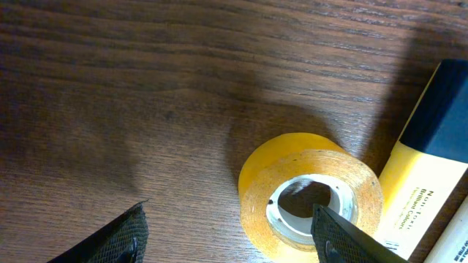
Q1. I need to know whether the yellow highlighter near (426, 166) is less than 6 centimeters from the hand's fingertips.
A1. Nope.

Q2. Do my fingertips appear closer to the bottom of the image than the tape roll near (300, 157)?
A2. Yep.

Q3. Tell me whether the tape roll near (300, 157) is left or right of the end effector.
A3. right

